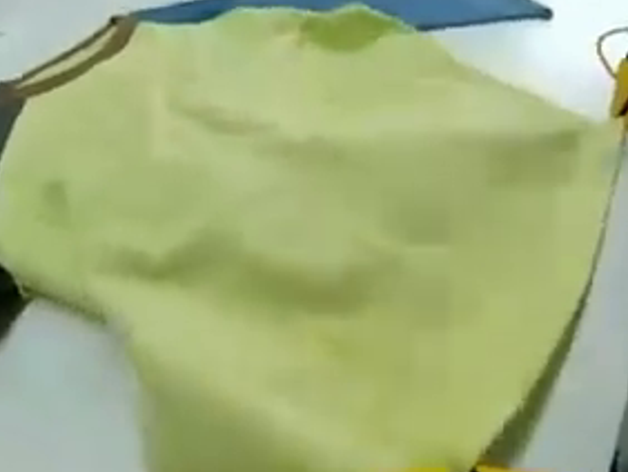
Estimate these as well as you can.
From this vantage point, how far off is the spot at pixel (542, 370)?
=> 16.6 cm
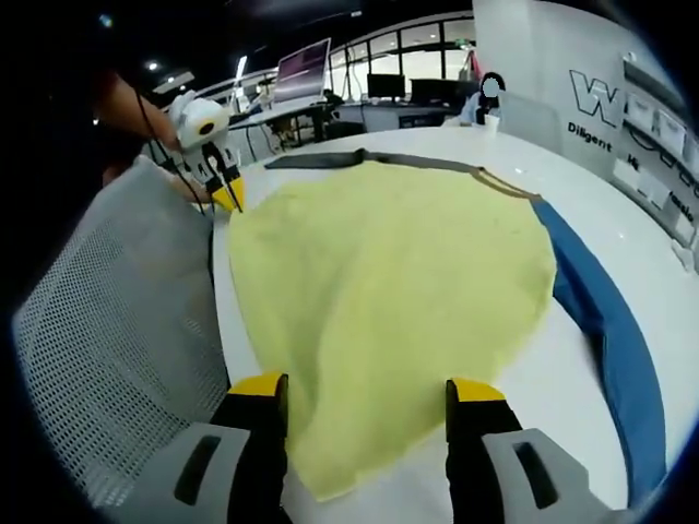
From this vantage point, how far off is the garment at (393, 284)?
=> 17.7 cm
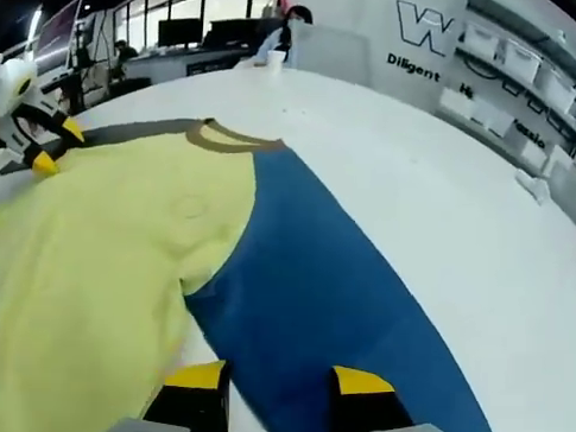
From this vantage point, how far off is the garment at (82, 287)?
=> 12.3 cm
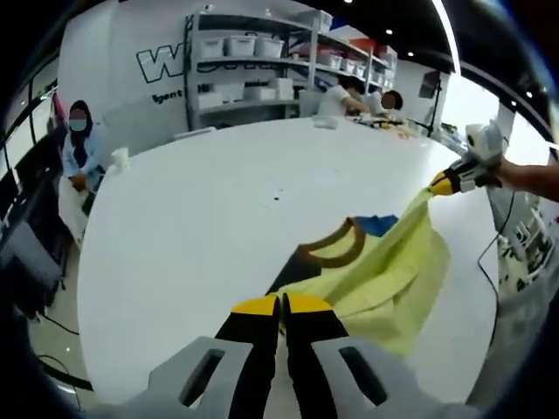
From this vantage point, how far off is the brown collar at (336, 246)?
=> 29.4 cm
